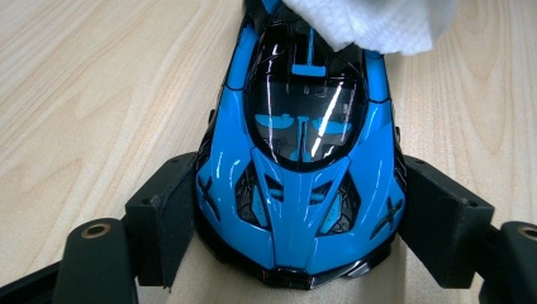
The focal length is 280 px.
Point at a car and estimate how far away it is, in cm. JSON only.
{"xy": [300, 174], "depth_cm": 7.8}
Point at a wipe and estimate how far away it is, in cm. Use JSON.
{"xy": [388, 25], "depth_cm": 10.6}
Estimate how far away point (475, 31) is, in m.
0.155
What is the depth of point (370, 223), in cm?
7.4
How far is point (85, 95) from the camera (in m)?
0.132
